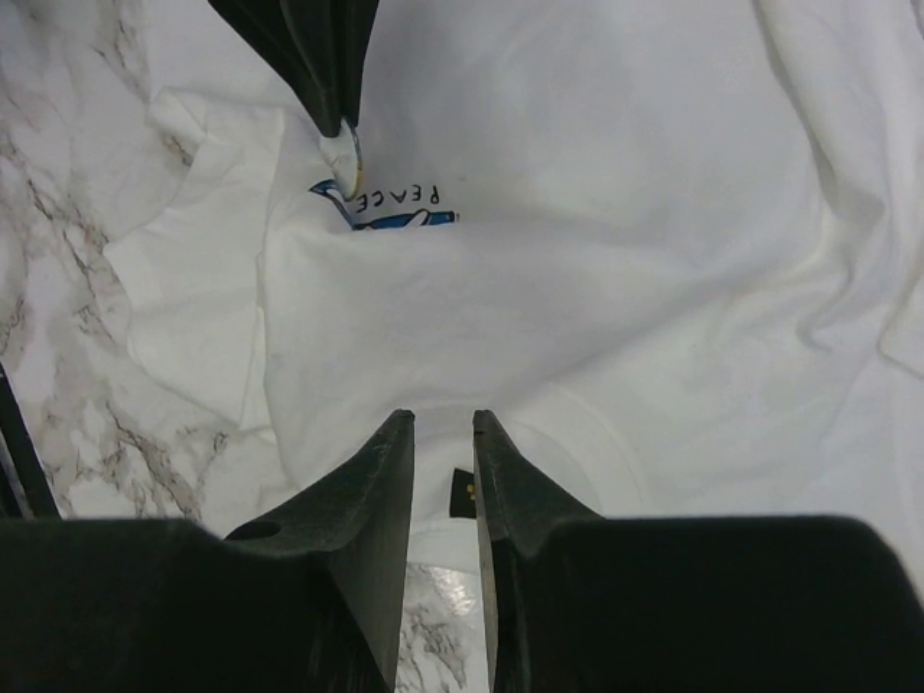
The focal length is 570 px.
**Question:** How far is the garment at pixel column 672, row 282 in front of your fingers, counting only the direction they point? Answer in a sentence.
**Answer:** The forward offset of the garment at pixel column 672, row 282 from the gripper's fingertips along the tool axis is 11.4 cm.

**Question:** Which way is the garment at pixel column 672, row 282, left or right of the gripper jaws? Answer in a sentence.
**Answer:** In this image, the garment at pixel column 672, row 282 sits on the gripper's right.

